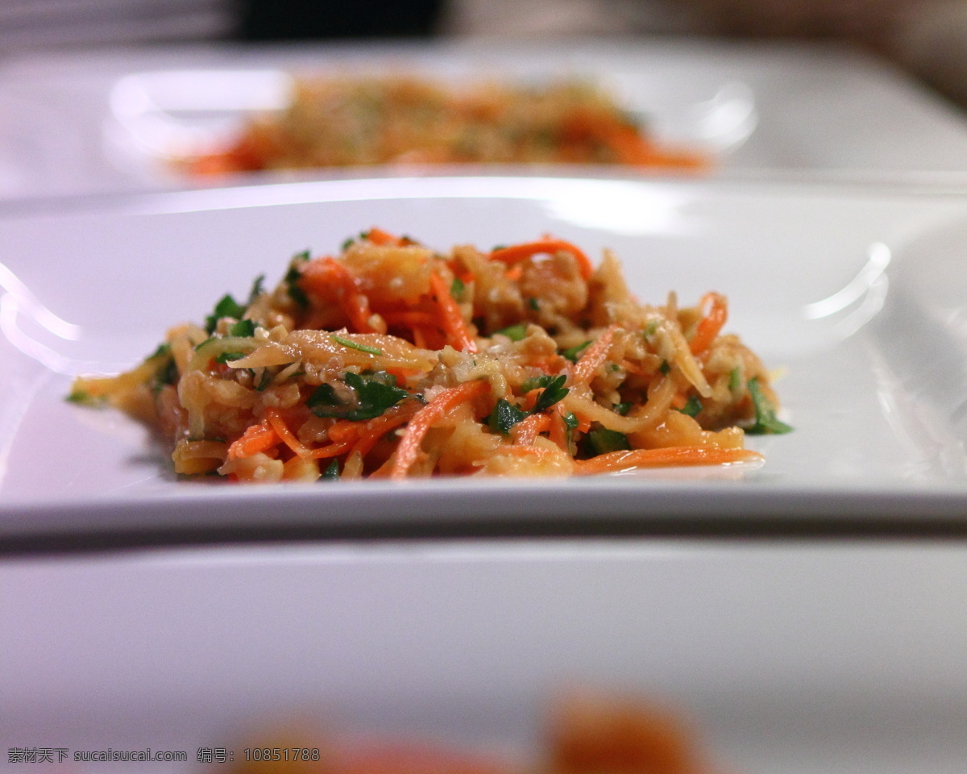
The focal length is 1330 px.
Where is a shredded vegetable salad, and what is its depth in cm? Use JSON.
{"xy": [446, 368], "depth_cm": 26.0}
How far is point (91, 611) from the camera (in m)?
0.209
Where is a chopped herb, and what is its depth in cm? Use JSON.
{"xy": [363, 401], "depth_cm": 25.5}
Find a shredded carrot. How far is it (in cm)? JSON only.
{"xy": [661, 458], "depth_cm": 25.7}
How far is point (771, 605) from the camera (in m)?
0.209
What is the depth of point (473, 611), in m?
0.208
